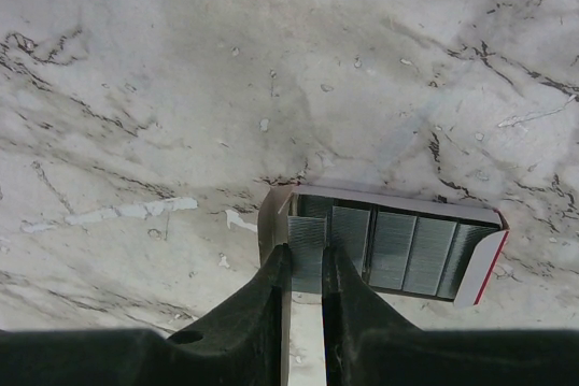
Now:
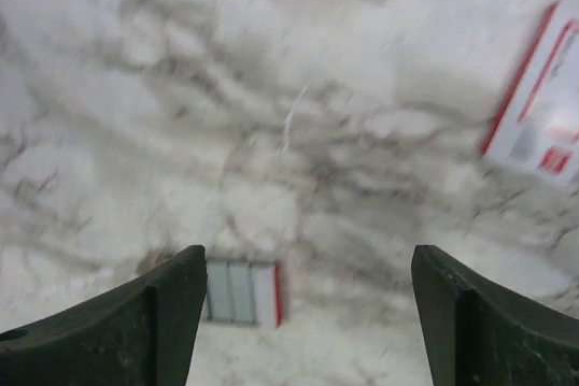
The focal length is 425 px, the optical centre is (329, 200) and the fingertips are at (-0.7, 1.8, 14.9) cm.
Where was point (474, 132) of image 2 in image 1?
out of view
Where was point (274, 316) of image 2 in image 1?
[478, 293]
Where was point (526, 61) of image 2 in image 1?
out of view
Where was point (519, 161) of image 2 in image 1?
out of view
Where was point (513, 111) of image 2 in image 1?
out of view
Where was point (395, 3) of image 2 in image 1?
out of view
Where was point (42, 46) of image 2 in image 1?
out of view
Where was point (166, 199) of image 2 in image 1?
[310, 98]
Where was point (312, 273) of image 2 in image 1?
[550, 234]
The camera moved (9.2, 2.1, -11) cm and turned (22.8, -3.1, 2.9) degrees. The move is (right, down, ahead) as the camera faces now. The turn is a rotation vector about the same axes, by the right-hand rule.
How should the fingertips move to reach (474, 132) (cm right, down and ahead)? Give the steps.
In image 1: out of view, so can't triangulate
Estimated depth ≈ 19.6 cm
Right of the camera = (x − centre x) × depth / focal length = (474 − 329) × 19.6 / 425 = 6.7 cm
Down from the camera = (y − centre y) × depth / focal length = (132 − 200) × 19.6 / 425 = -3.1 cm
Offset = (right, down, depth) − fingertips = (6.7, -3.1, 19.6) − (-0.7, 1.8, 14.9) = (7.4, -4.9, 4.7) cm
Between the fingers? no
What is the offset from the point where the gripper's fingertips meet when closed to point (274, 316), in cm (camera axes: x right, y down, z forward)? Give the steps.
In image 1: (478, 293)
Lens distortion: small
With the camera's turn undone = (478, 293) rotated by (-22.8, 3.1, -2.9) degrees = (547, 493)
Disparity in x = 547 − 274 = 273 px
Pixels from centre = 547 − 329 = 218 px
Depth = (focal length × move right − pixels from centre × move ahead) / disparity = (425 × 9.2 − 218 × (-11)) / 273 = (3910 − (-2398)) / 273 = 6308 / 273 = 23.1 cm
Right of the camera = (x − centre x) × depth / focal length = (274 − 329) × 23.1 / 425 = -3.0 cm
Down from the camera = (y − centre y) × depth / focal length = (316 − 200) × 23.1 / 425 = 6.3 cm
Offset = (right, down, depth) − fingertips = (-3.0, 6.3, 23.1) − (-0.7, 1.8, 14.9) = (-2.3, 4.5, 8.2) cm
Between the fingers? no
